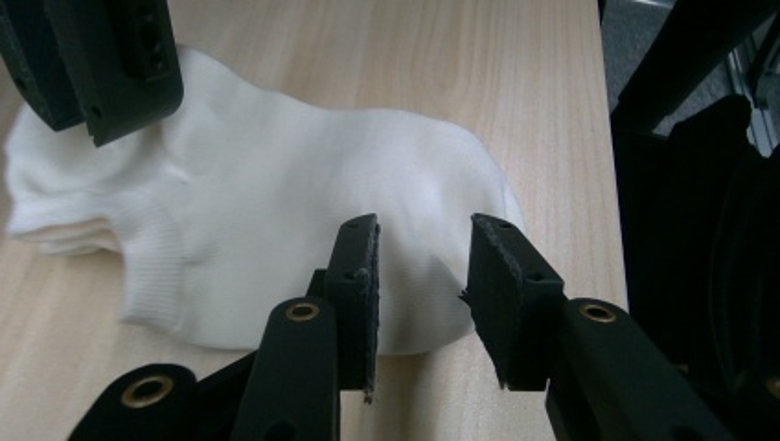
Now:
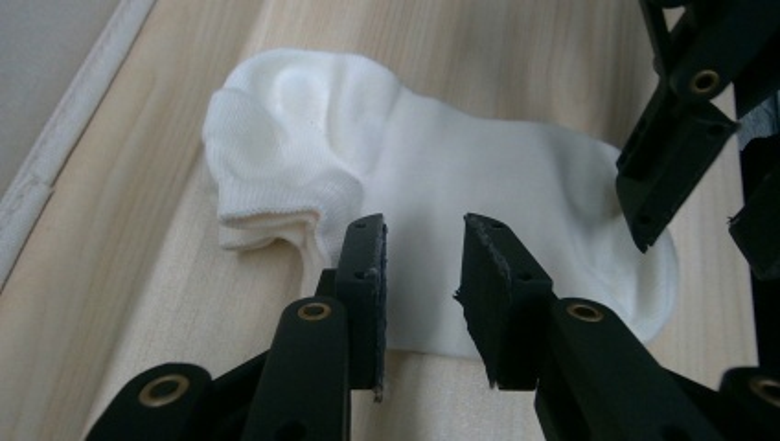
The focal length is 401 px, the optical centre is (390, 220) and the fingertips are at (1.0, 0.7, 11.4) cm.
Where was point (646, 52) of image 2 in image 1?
[516, 36]
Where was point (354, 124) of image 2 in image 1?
[183, 122]
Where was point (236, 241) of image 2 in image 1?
[48, 250]
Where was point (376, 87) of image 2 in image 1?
[207, 82]
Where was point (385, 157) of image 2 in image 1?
[221, 155]
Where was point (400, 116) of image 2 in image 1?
[237, 112]
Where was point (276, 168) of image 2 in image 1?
[89, 177]
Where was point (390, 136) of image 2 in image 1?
[225, 133]
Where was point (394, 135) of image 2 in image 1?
[230, 131]
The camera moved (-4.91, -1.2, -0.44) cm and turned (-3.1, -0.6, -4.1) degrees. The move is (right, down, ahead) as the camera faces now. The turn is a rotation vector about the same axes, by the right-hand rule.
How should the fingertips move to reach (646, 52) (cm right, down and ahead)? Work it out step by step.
Match in image 1: (516, 36)
Lens distortion: small
With the camera's turn undone = (516, 36) rotated by (3.1, 0.6, 4.1) degrees = (538, 18)
Disparity in x = 538 - 646 = -108 px
Pixels from centre = 538 - 390 = 148 px
Depth = (focal length * move right - pixels from centre * move ahead) / disparity = (401 * (-4.91) - 148 * (-0.44)) / (-108) = (-1968.91 - (-65.12)) / (-108) = -1903.79 / (-108) = 17.6 cm
Right of the camera ≈ 11.4 cm
Down from the camera ≈ -7.5 cm
From the fingertips = (right, down, depth) - fingertips = (11.4, -7.5, 17.6) - (1.0, 0.7, 11.4) = (10.4, -8.2, 6.2) cm
Between the fingers? no
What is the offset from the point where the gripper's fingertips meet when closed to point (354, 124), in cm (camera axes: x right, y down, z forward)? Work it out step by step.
Match in image 1: (183, 122)
Lens distortion: small
With the camera's turn undone = (183, 122) rotated by (3.1, 0.6, 4.1) degrees = (193, 85)
Disparity in x = 193 - 354 = -161 px
Pixels from centre = 193 - 390 = -197 px
Depth = (focal length * move right - pixels from centre * move ahead) / disparity = (401 * (-4.91) - (-197) * (-0.44)) / (-161) = (-1968.91 - 86.68) / (-161) = -2055.59 / (-161) = 12.8 cm
Right of the camera = (x - centre x) * depth / focal length = (354 - 390) * 12.8 / 401 = -1.1 cm
Down from the camera = (y - centre y) * depth / focal length = (124 - 220) * 12.8 / 401 = -3.1 cm
From the fingertips = (right, down, depth) - fingertips = (-1.1, -3.1, 12.8) - (1.0, 0.7, 11.4) = (-2.1, -3.8, 1.4) cm
Between the fingers? no
